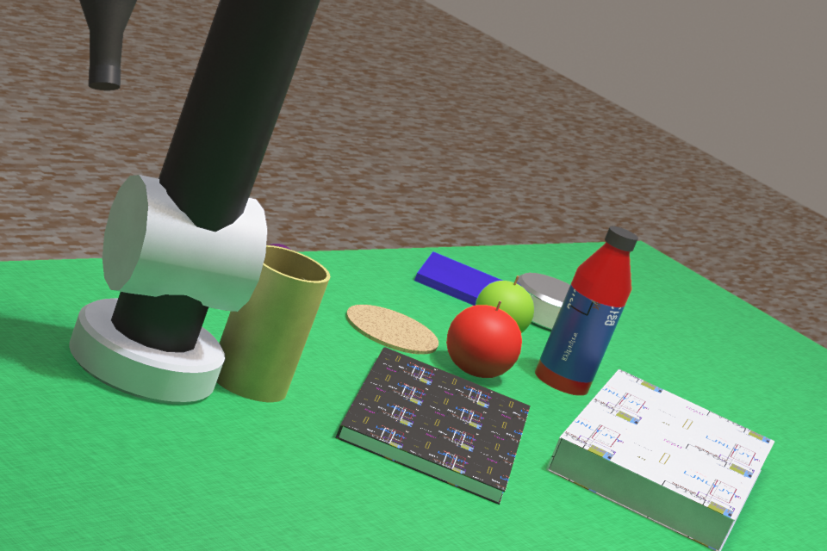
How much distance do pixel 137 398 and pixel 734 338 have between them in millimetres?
952

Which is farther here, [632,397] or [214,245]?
[632,397]

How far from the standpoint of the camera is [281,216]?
4556 millimetres

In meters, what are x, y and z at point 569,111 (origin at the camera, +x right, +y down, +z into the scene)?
(0.523, -0.549, 6.691)

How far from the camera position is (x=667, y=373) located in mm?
2135

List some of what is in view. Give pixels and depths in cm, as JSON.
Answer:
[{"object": "bottle", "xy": [588, 316], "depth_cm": 194.0}]

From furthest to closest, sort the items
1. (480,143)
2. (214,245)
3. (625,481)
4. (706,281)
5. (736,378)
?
(480,143), (706,281), (736,378), (625,481), (214,245)

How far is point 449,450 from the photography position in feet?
5.553

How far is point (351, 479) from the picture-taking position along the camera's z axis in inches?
63.05

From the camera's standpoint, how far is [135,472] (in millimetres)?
1479

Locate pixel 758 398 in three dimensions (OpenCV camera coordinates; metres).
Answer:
(0.374, 0.133, 2.167)

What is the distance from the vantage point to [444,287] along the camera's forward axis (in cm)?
211.4

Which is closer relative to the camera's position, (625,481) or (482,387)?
(625,481)

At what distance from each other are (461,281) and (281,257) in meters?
0.468

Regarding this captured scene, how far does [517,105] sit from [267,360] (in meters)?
4.886

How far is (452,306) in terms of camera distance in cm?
208.5

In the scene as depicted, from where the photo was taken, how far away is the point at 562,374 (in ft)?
6.431

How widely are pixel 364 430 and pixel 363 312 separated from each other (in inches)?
11.97
